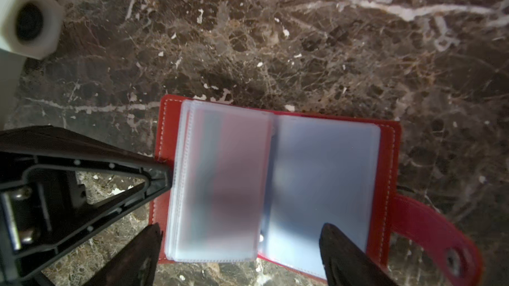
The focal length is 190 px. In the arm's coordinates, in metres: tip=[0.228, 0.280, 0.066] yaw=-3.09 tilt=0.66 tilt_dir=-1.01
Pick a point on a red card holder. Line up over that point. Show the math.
Red card holder: pixel (400, 214)
Where the gripper would land: (254, 213)
Offset right in the image ≈ 0.083 m
Offset up in the image ≈ 0.004 m
Image right, in the arm's axes = (cos(yaw), sin(yaw)) = (cos(-3.09), sin(-3.09)) = (-0.999, -0.052)
Image up, in the arm's axes = (-sin(yaw), cos(yaw)) = (0.052, -0.999)
Move = offset right · image right + offset up · image up = 0.083 · (-0.999, -0.052) + 0.004 · (0.052, -0.999) = (-0.083, -0.008) m
New position = tip + move = (0.228, 0.280) + (-0.083, -0.008) = (0.145, 0.272) m
Length of the move = √((-0.083)² + (-0.008)²) = 0.083 m
Lined up to begin with (within 0.02 m)? 0.083 ≥ 0.02, so no
